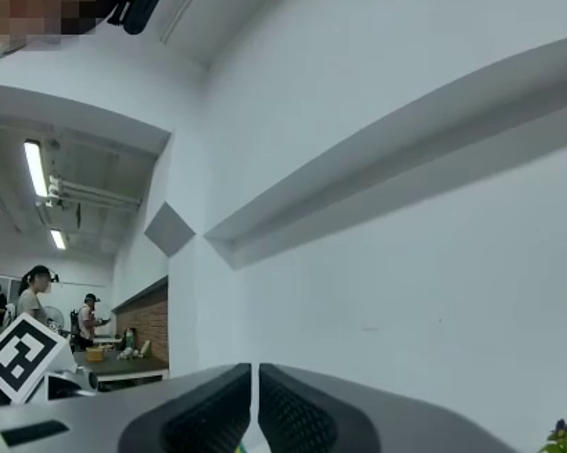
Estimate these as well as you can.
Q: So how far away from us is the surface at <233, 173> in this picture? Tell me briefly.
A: About 824 mm from the camera.
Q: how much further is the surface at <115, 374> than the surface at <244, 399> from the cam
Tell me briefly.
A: By about 866 mm.
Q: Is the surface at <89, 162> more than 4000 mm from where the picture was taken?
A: no
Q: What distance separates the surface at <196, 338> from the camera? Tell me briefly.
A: Around 703 mm.
